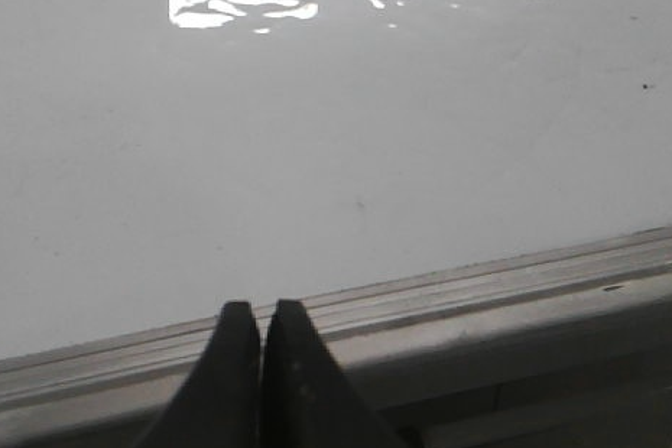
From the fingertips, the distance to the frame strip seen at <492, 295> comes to 3.1 inches.
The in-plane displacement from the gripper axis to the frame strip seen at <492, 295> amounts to 2.2 inches right and 0.8 inches down.
